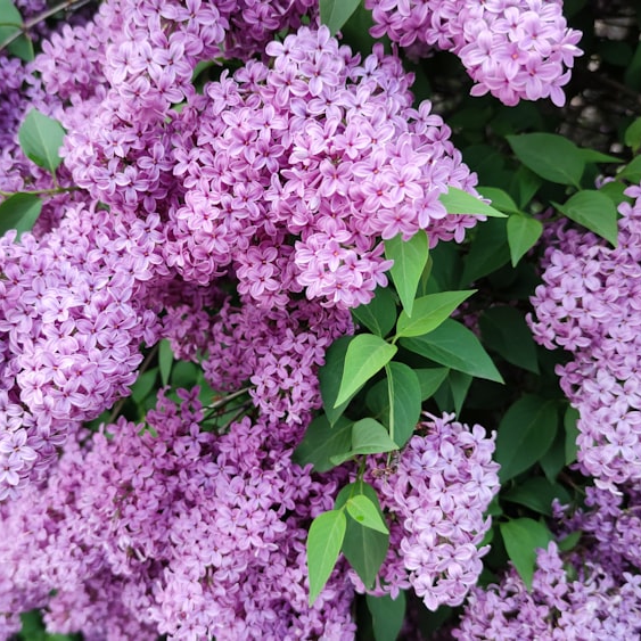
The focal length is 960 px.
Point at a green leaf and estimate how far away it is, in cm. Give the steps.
Pixel: (454, 350)
Edge pixels: (402, 338), (502, 377)
Size in pixels = √((502 - 402)² + (377 - 338)²) = 107 px
Actual size ≈ 5.8 cm
Distance = focal length × actual size / size in pixels = 960 × 5.8 / 107 = 52.0 cm
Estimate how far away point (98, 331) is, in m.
0.49
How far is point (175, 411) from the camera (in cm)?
62.4
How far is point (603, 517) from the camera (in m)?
0.62
